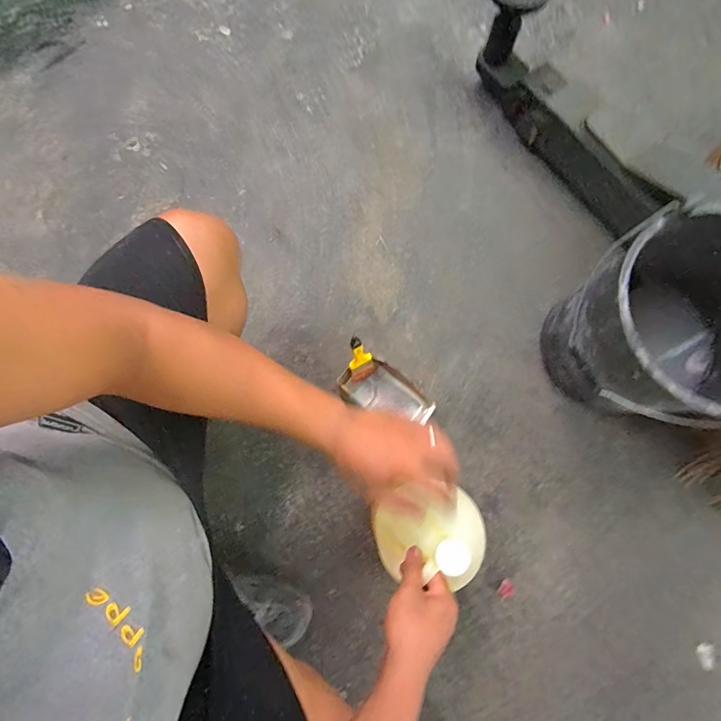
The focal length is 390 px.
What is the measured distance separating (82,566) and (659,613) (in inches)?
37.18

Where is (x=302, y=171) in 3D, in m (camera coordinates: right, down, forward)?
(-0.132, -0.429, 0.884)

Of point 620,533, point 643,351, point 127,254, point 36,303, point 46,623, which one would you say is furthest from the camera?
point 620,533

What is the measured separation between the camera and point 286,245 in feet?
2.788

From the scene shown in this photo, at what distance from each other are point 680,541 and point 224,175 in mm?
1201

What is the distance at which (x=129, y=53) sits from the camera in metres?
0.959

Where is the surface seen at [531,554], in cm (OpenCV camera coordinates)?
(33.0, 37.4, 75.2)

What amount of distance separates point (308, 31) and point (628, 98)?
2.616 ft

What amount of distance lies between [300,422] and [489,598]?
0.597 metres

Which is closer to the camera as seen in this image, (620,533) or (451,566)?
(451,566)

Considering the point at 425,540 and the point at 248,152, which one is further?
the point at 248,152

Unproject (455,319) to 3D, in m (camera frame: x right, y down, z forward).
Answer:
(0.198, -0.084, 0.808)

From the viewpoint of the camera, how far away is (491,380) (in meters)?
0.797

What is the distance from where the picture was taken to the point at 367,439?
1.391 ft

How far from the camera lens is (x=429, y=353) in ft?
2.630

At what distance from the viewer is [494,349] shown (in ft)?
2.633

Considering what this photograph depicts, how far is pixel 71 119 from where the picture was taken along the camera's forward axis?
888 mm

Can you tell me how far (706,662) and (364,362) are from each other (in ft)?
2.768

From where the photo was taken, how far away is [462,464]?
773mm

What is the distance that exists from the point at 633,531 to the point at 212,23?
4.829ft

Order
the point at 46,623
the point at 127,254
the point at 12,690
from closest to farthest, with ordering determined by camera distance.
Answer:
the point at 12,690
the point at 46,623
the point at 127,254

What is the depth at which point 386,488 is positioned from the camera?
41.3 centimetres

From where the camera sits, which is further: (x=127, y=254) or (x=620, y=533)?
(x=620, y=533)
